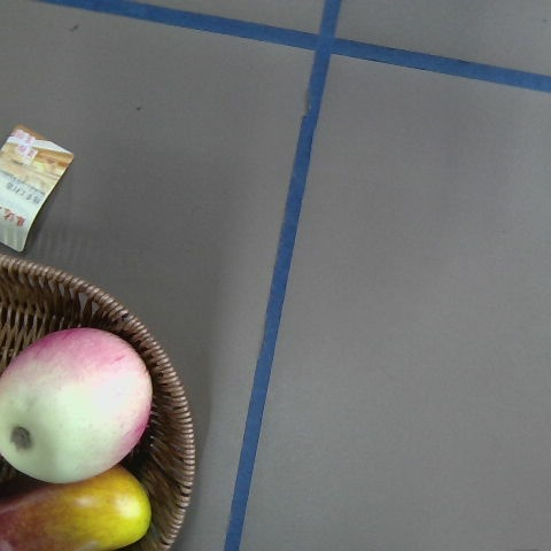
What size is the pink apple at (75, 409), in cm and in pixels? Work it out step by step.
Actual span ≈ 8.0 cm
Opposite edges: (19, 353), (123, 457)
Apparent span = √((123 - 19)² + (457 - 353)²) = 147 px
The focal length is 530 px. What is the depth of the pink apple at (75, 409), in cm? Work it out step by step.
Distance = focal length · actual span / apparent span = 530 · 8.0 / 147 = 28.8 cm
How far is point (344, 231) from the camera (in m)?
0.34
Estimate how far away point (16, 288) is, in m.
0.32
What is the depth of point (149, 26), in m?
0.34
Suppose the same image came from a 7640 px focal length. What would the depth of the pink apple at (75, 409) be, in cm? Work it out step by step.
Distance = focal length · actual span / apparent span = 7640 · 8.0 / 147 = 415.8 cm
